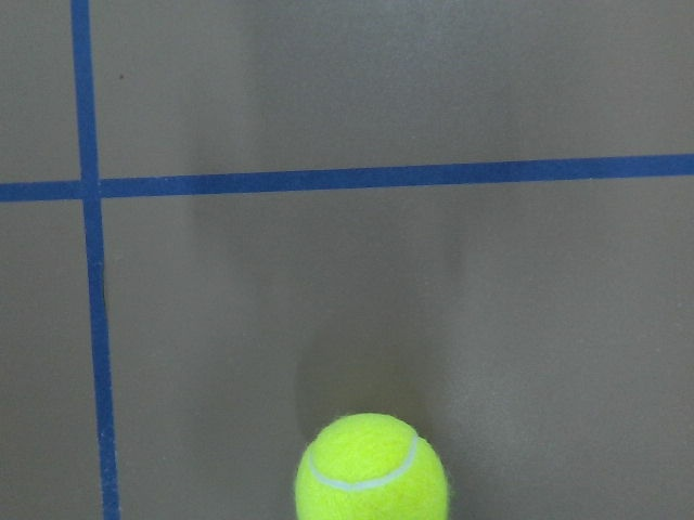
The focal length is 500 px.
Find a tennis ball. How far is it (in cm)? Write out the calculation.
Position in the image: (367, 468)
Edges: (299, 466), (441, 466)
Size in pixels = 441 - 299 = 142 px
Actual size ≈ 6.4 cm
Depth = focal length · actual size / size in pixels = 500 · 6.4 / 142 = 22.5 cm
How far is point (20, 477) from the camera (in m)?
0.283
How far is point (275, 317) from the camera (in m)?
0.261
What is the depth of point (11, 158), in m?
0.268
